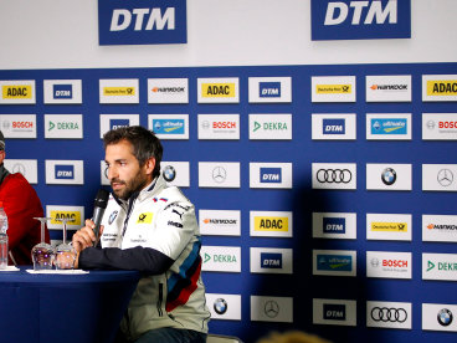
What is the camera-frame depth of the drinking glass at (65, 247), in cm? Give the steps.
Edge pixels: (65, 218), (63, 269)
Real size across the line of sight ~ 20.8 cm
Size in pixels = sqrt((65 - 63)**2 + (269 - 218)**2) = 51 px
Focal length ~ 1790 px
Distance from the camera = focal length * real size / size in pixels = 1790 * 20.8 / 51 = 730.0 cm
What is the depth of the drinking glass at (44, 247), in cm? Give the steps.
Edge pixels: (43, 217), (43, 270)
Real size across the line of sight ~ 21.6 cm
Size in pixels = 270 - 217 = 53 px
Distance from the camera = focal length * real size / size in pixels = 1790 * 21.6 / 53 = 729.5 cm
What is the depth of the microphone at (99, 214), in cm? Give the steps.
Edge pixels: (105, 188), (94, 234)
Real size across the line of sight ~ 21.2 cm
Size in pixels = sqrt((105 - 94)**2 + (234 - 188)**2) = 47 px
Distance from the camera = focal length * real size / size in pixels = 1790 * 21.2 / 47 = 807.4 cm
